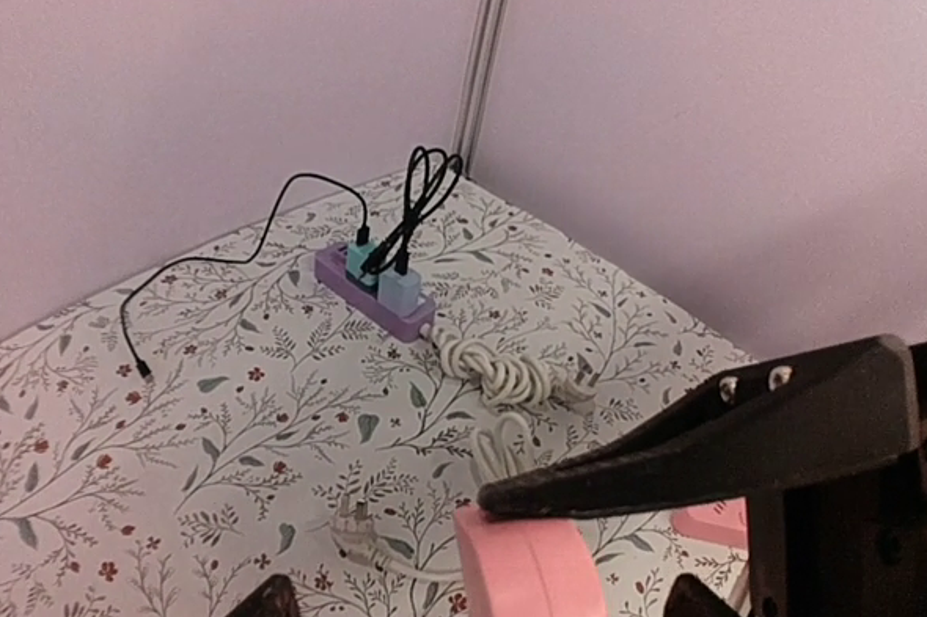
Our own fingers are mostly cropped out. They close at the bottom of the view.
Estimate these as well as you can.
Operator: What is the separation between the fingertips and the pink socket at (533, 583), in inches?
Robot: 1.1 in
